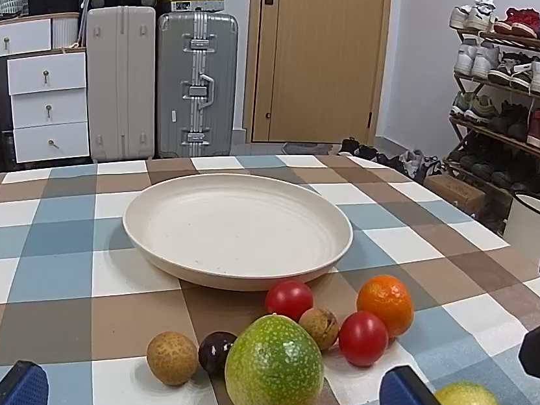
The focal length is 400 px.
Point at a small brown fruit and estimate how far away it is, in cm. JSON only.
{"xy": [319, 322], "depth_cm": 26.5}
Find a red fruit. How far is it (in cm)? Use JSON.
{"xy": [362, 333], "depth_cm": 25.1}
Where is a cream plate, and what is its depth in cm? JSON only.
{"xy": [218, 231], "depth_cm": 41.9}
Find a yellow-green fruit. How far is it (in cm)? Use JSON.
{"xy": [470, 400], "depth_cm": 15.8}
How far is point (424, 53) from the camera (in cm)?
213.3
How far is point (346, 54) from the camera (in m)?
2.427
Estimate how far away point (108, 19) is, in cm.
158.3
